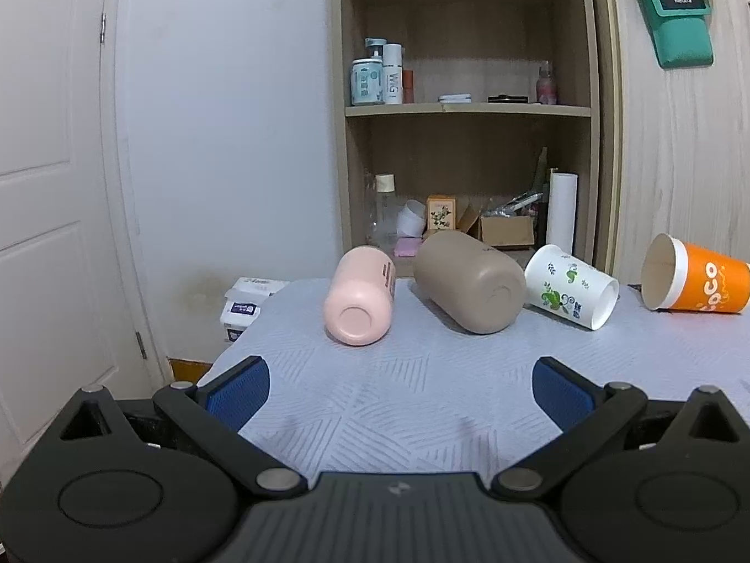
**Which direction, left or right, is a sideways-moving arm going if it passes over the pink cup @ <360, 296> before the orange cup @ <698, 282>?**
right

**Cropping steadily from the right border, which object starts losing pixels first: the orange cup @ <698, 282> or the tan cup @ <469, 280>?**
the orange cup

